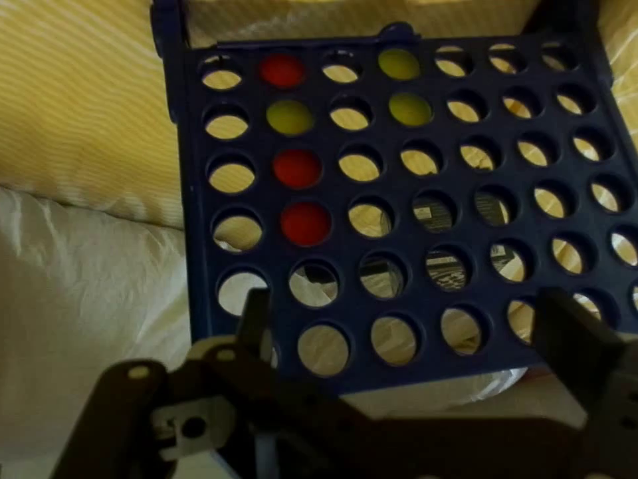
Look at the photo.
Relative to the camera, the blue grid near (457,183) sits at a depth of 25.6 centimetres.
Of the surface at (159,203) and the surface at (476,115), the more distant from the viewpoint is the surface at (159,203).
The z-distance from the camera to the surface at (527,134) is 27.1 centimetres.
